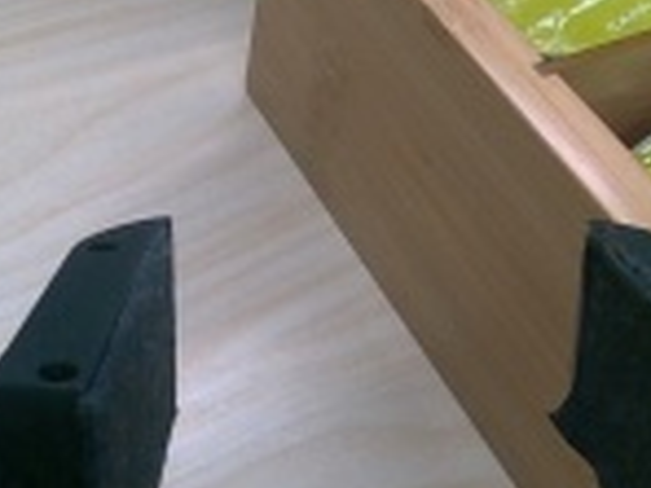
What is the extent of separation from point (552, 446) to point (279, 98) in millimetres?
109

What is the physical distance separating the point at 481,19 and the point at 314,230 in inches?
3.06

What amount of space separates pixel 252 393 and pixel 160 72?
10.0 centimetres

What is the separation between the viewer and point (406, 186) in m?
0.199

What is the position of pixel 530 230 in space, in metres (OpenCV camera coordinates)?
(0.035, -0.002, 0.167)

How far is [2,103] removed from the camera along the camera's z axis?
0.242 meters

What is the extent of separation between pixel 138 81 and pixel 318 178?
0.059 m

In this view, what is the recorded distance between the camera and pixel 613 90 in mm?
181

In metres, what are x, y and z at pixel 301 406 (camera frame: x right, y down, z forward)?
(-0.005, 0.035, 0.203)

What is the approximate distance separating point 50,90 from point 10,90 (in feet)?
0.033

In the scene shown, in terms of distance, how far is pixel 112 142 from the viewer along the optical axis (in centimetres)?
23.9

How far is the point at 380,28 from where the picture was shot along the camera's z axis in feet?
0.621

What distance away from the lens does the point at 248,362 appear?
207 mm

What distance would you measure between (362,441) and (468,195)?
0.189 feet

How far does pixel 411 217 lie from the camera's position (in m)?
0.202

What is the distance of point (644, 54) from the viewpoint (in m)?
0.179

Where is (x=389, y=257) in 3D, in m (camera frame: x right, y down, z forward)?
(0.014, 0.003, 0.215)

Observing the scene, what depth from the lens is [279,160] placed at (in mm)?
245
